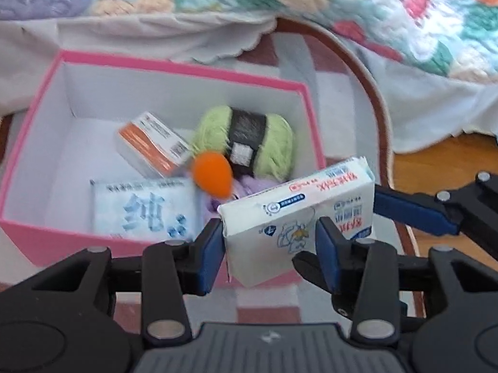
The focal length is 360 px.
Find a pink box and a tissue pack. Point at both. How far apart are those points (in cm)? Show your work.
Pink box: at (88, 95), depth ≈ 38.4 cm
Tissue pack: at (269, 226), depth ≈ 14.8 cm
Offset across the image ≈ 23.3 cm
Depth offset = 38.4 - 14.8 = 23.6 cm
Straight-line distance = sqrt(offset across the image^2 + depth offset^2) = sqrt(23.3^2 + 23.6^2) = 33.2 cm
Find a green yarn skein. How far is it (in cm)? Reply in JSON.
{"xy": [274, 160], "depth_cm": 38.8}
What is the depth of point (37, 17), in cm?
32.7
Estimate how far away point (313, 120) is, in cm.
37.2
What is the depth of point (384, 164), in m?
0.513
